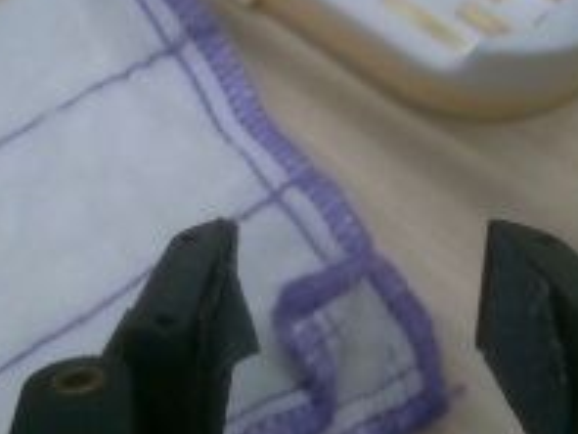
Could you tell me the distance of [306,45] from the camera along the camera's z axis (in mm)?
157

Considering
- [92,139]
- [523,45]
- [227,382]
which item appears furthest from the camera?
[92,139]

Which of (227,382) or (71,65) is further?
(71,65)

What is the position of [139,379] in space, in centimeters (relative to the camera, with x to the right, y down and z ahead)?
(-1.6, 1.8, 6.9)

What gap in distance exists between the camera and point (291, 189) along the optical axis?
0.14 m

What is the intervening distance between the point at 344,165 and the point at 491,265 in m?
0.06

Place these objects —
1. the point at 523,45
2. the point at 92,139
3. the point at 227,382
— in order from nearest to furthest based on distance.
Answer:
the point at 227,382
the point at 523,45
the point at 92,139

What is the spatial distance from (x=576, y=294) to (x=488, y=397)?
57 millimetres

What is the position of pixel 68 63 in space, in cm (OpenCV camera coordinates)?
(-5.2, -3.7, 15.3)

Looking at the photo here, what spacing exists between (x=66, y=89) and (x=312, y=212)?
0.219 feet

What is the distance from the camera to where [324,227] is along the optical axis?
131 mm

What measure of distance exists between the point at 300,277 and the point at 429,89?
0.05m

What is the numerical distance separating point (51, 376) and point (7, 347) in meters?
0.07

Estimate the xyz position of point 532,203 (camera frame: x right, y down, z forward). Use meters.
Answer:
(0.054, -0.003, 0.140)

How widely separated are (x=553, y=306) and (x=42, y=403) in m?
0.06

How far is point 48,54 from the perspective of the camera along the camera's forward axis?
15.5 centimetres

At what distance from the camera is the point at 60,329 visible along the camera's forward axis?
13.2 cm

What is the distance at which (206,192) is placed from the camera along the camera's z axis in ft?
0.45

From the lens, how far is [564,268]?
0.08m

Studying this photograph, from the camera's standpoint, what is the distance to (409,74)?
142mm

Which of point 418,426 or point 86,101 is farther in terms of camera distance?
point 86,101

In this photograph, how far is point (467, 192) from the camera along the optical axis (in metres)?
0.14

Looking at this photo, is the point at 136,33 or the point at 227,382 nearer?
the point at 227,382
